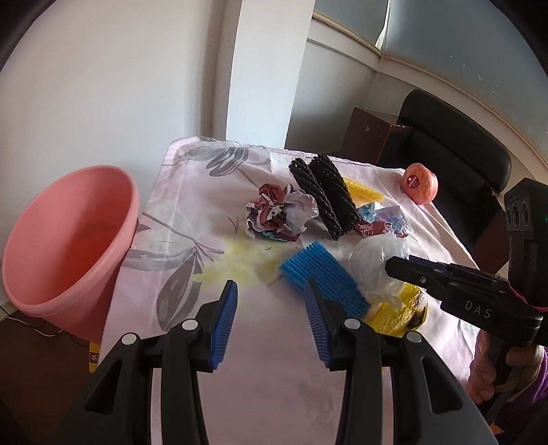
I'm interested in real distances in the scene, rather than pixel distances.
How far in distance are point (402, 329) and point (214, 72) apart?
0.760m

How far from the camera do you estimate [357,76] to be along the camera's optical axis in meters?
1.058

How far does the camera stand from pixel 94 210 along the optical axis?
0.251 meters

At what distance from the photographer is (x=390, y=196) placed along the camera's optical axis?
330mm

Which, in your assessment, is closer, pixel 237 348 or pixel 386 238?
pixel 237 348

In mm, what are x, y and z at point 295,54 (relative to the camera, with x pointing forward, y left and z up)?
(515, -74, 591)

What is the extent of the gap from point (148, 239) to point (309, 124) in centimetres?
122.2

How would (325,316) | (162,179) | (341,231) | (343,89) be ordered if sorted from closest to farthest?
(325,316), (341,231), (162,179), (343,89)

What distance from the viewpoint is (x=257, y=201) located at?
0.224m

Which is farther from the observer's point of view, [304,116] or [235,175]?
[304,116]

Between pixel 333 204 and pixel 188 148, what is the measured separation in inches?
10.31

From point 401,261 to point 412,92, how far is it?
135.9 cm

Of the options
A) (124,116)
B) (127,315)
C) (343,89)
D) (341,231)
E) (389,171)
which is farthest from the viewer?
(343,89)

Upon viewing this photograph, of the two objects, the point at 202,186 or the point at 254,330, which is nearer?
the point at 254,330

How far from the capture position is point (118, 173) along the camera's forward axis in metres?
0.213

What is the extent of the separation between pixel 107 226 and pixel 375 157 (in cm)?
90.1

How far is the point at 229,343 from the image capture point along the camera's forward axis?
0.143 m

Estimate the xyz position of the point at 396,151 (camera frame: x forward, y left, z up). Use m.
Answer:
(0.867, -0.615, 0.407)

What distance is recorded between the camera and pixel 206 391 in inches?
4.41

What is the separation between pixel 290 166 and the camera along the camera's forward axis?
0.228 metres

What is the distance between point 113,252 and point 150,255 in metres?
0.039

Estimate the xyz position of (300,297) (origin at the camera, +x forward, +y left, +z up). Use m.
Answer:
(0.182, -0.025, -0.059)

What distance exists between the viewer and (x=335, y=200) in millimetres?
223
